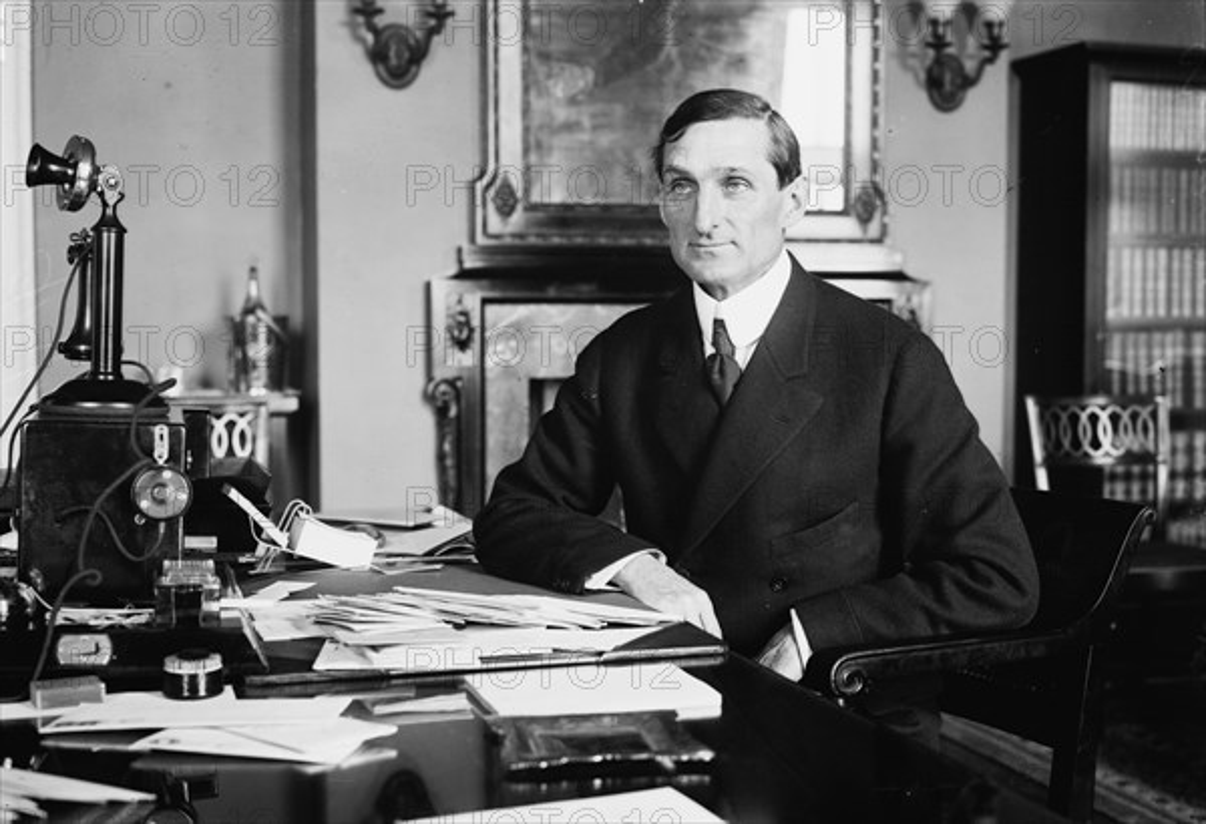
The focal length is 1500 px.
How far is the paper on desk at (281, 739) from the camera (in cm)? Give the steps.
Endpoints: (137, 740), (374, 740)
Real span ≈ 19.3 cm
Span in pixels = 374 - 137 = 237 px
Depth = focal length * real span / span in pixels = 1500 * 19.3 / 237 = 122.2 cm
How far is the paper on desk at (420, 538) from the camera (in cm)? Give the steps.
Endpoints: (380, 553), (459, 513)
Real span ≈ 14.2 cm
Span in pixels = sqrt((459 - 380)^2 + (553 - 513)^2) = 89 px
Depth = focal length * real span / span in pixels = 1500 * 14.2 / 89 = 239.3 cm
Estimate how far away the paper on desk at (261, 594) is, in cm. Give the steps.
Endpoints: (226, 608), (311, 582)
Real span ≈ 11.1 cm
Span in pixels = sqrt((311 - 226)^2 + (608 - 582)^2) = 89 px
Depth = focal length * real span / span in pixels = 1500 * 11.1 / 89 = 187.1 cm
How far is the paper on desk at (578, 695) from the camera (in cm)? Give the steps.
Endpoints: (465, 688), (718, 691)
Real span ≈ 23.6 cm
Span in pixels = sqrt((718 - 465)^2 + (691 - 688)^2) = 253 px
Depth = focal length * real span / span in pixels = 1500 * 23.6 / 253 = 139.9 cm
